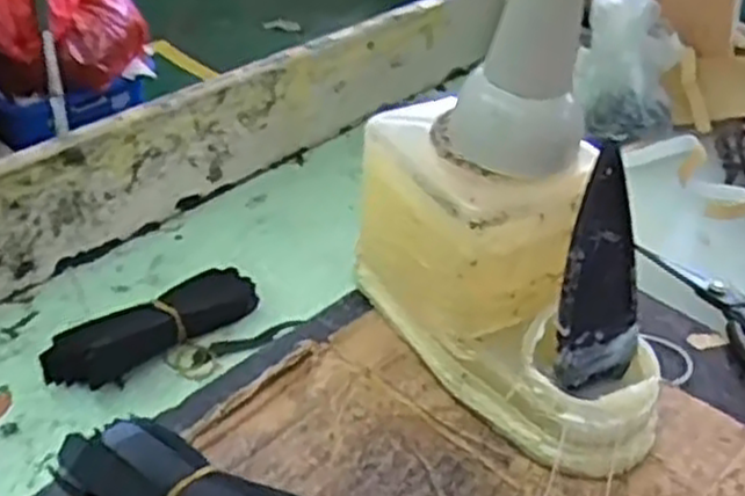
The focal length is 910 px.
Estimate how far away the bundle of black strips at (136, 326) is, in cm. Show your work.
Opposite edges: (42, 375), (255, 285)
Real span ≈ 14.4 cm
Apparent span = √((255 - 42)² + (375 - 285)²) = 231 px
Depth = focal length × real span / apparent span = 910 × 14.4 / 231 = 56.7 cm
